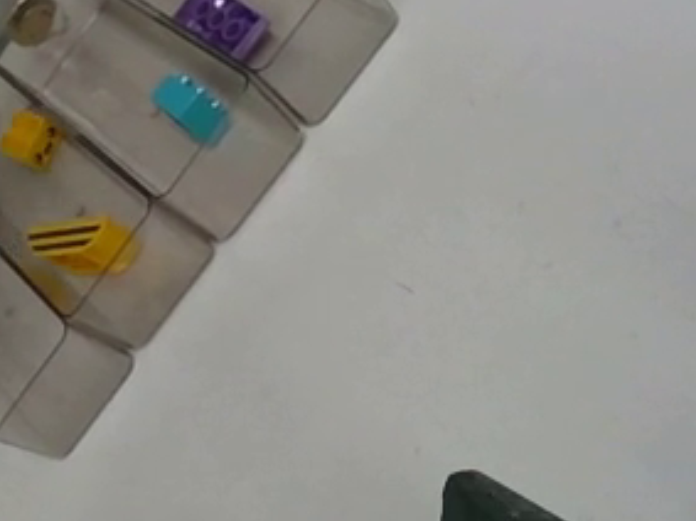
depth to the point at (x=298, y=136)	53.9 centimetres
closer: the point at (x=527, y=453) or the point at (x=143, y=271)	the point at (x=527, y=453)
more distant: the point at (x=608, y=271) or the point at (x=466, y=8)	the point at (x=466, y=8)
